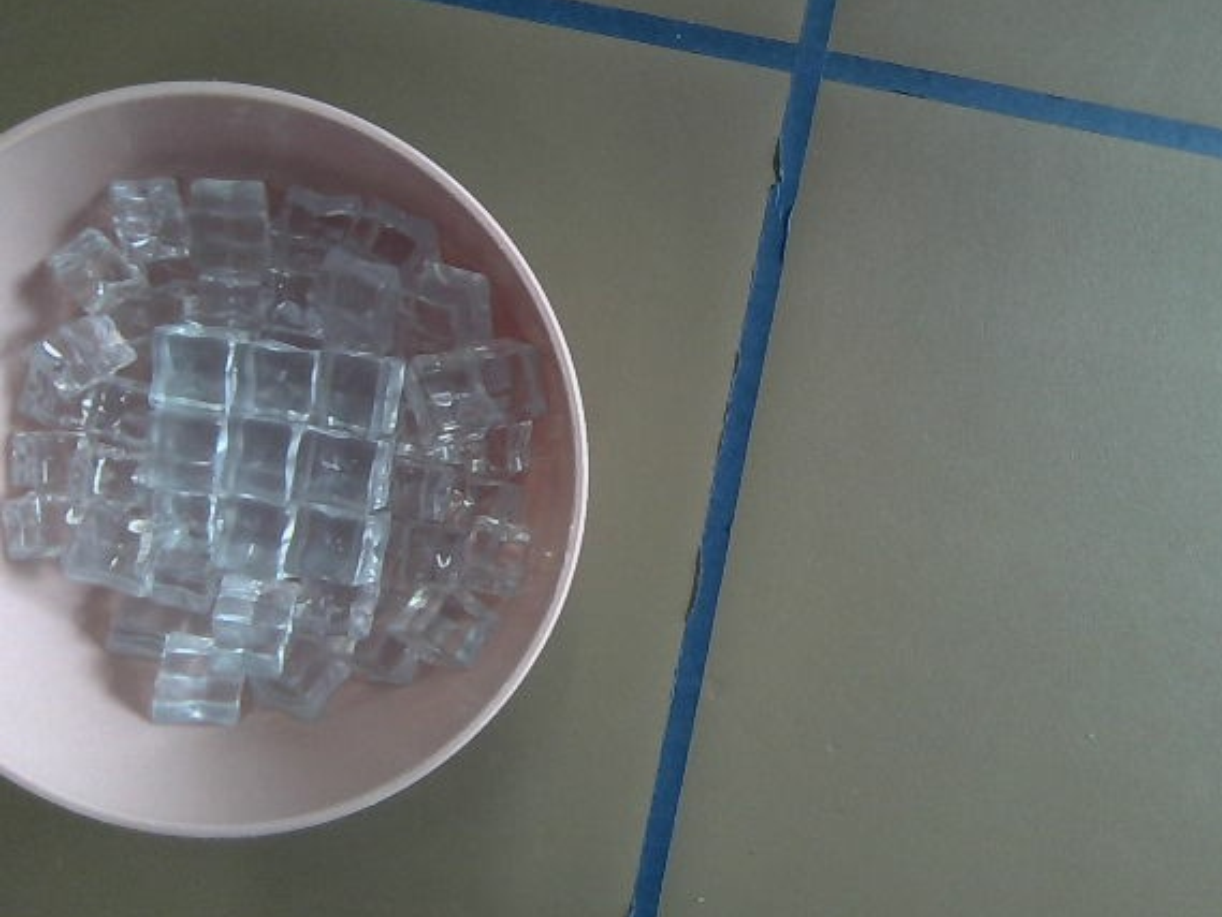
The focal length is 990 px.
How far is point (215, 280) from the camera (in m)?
0.31
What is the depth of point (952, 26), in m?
0.35
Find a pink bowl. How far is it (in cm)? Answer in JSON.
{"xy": [78, 737], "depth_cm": 28.8}
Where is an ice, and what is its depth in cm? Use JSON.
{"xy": [198, 688], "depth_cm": 31.0}
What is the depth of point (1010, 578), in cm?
36.6
